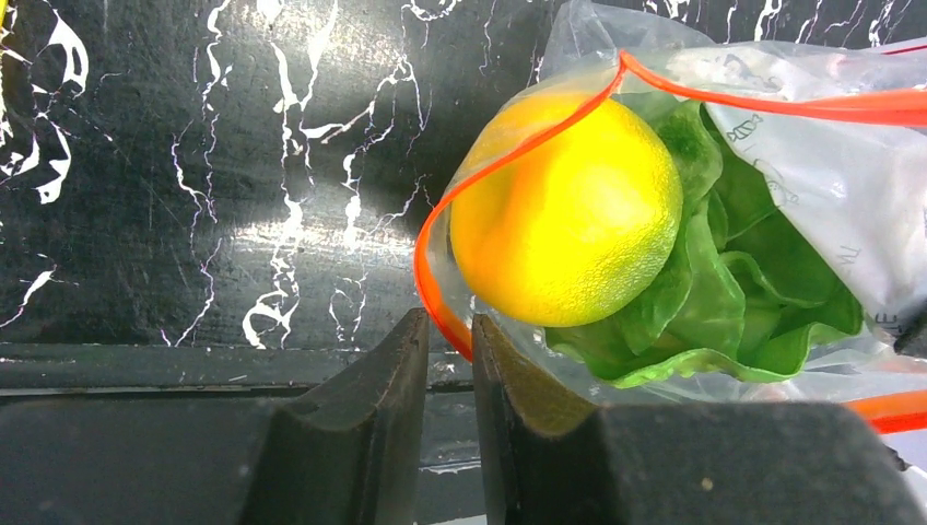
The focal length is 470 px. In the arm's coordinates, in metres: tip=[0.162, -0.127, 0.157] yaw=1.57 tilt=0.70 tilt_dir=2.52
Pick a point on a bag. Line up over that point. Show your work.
Bag: at (816, 109)
Where the gripper would land: (339, 226)
Offset right in the picture: about 0.058 m
Offset up in the picture: about 0.064 m
Picture right, in the arm's axes = (cos(yaw), sin(yaw)) = (cos(1.57), sin(1.57)) = (0.001, 1.000)
Picture up, in the arm's axes = (-sin(yaw), cos(yaw)) = (-1.000, 0.001)
Move = offset right * picture right + offset up * picture up = 0.058 * (0.001, 1.000) + 0.064 * (-1.000, 0.001) = (-0.064, 0.058) m
Goal = tip + move = (0.162, -0.127) + (-0.064, 0.058) = (0.098, -0.069) m
Length of the move = sqrt((-0.064)^2 + 0.058^2) = 0.086 m
Lined up already (within 0.02 m)? 0.086 >= 0.02, so no
